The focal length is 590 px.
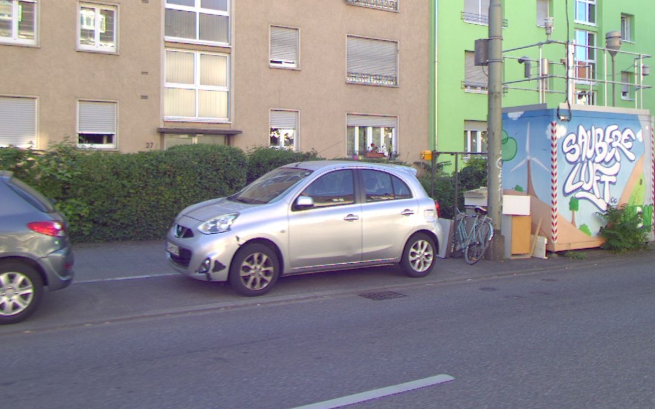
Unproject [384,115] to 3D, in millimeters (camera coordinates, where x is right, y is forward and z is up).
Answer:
(2158, 22260, 3251)

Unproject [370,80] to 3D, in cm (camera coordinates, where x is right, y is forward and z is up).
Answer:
(158, 2166, 442)

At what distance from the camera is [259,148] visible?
17195mm

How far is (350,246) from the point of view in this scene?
298 inches

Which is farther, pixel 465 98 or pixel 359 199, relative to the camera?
pixel 465 98

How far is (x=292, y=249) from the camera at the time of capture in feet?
23.6

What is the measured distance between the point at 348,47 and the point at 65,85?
978cm

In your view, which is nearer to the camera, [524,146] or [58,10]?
[524,146]

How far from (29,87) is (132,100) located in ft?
9.11

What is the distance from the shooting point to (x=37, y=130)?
16192 millimetres

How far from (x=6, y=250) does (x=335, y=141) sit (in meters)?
15.9

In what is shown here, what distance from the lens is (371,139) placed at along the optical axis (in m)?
22.5

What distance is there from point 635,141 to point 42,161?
34.3 ft

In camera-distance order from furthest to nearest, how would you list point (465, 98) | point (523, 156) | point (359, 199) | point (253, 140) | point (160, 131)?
1. point (465, 98)
2. point (253, 140)
3. point (160, 131)
4. point (523, 156)
5. point (359, 199)

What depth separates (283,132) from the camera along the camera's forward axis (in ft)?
71.5

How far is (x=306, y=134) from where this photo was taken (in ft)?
67.1

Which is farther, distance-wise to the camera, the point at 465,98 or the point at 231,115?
the point at 465,98

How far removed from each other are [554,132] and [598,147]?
117cm

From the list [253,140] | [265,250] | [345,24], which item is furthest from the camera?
[345,24]

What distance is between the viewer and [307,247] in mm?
7268

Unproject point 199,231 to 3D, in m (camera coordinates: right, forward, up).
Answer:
(-1.46, 6.79, -0.29)

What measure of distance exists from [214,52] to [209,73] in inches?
31.0

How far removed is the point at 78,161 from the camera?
32.7 feet
